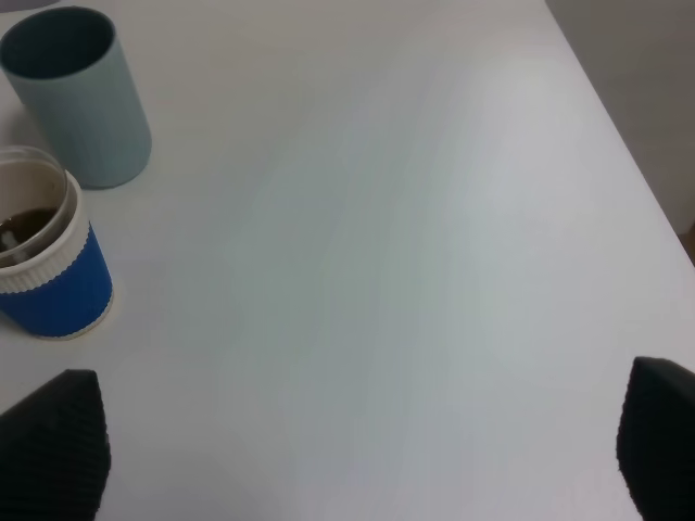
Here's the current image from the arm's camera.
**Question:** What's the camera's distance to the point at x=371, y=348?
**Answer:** 374 millimeters

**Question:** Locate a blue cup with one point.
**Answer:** x=43, y=262

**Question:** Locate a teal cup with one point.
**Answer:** x=76, y=98

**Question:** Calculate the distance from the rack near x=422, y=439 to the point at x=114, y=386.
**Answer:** I can't see the rack here.

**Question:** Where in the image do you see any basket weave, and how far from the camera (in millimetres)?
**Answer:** The camera can't see the basket weave from here.

